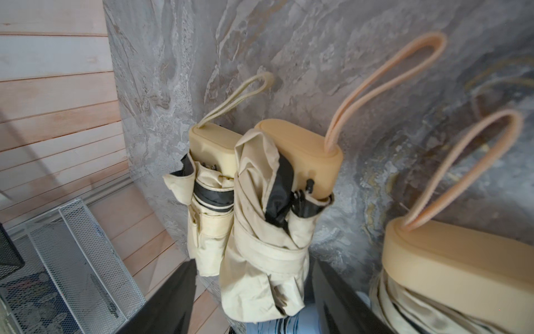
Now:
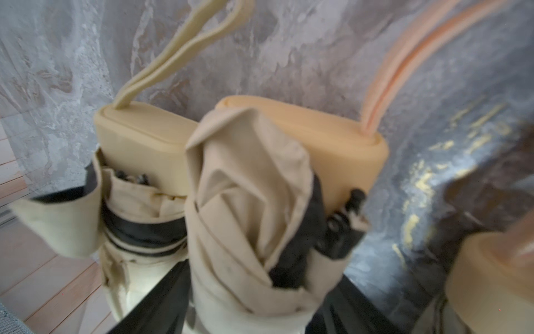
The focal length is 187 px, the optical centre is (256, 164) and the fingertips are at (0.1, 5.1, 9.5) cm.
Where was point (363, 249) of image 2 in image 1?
[343, 226]
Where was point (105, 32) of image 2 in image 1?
[192, 78]
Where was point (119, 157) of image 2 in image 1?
[201, 155]
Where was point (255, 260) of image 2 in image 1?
[257, 207]
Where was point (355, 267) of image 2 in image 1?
[340, 241]
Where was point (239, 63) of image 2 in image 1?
[263, 102]
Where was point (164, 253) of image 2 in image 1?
[222, 210]
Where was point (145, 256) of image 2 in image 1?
[212, 210]
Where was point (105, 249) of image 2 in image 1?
[192, 205]
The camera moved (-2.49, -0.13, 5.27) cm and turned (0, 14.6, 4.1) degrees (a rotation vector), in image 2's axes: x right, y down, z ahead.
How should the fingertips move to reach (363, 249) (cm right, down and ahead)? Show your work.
Same point in image 1: (343, 226)
Lens distortion: small
Without the rotation = (343, 226) rotated by (0, -14.6, -4.1) degrees = (294, 217)
Shift in x = 294 - 363 = -69 px
Pixels from centre = 294 - 256 = 38 px
Depth = (focal length * move right - pixels from centre * move ahead) / shift = (187 * (-2.49) - 38 * 5.27) / (-69) = (-465.63 - 200.26) / (-69) = -665.89 / (-69) = 9.7 cm
Right of the camera ~ 5.5 cm
Down from the camera ~ 4.1 cm
Offset = (right, down, depth) - fingertips = (5.5, 4.1, 9.7) - (0.1, 5.1, 9.5) = (5.4, -1.0, 0.2) cm
Between the fingers? no
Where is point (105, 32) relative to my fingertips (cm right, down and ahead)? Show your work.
Same point in image 1: (192, 78)
Lens distortion: small
Without the rotation = (192, 78) rotated by (0, -14.6, -4.1) degrees = (125, 73)
Shift in y = 73 - 32 = 41 px
Pixels from centre = 73 - 164 = -91 px
Depth = (focal length * move down - pixels from centre * move ahead) / shift = (187 * (-0.13) - (-91) * 5.27) / 41 = (-24.31 - (-479.57)) / 41 = 455.26 / 41 = 11.1 cm
Right of the camera ~ -9.0 cm
Down from the camera ~ -7.4 cm
Offset = (right, down, depth) - fingertips = (-9.0, -7.4, 11.1) - (0.1, 5.1, 9.5) = (-9.1, -12.5, 1.6) cm
Between the fingers? no
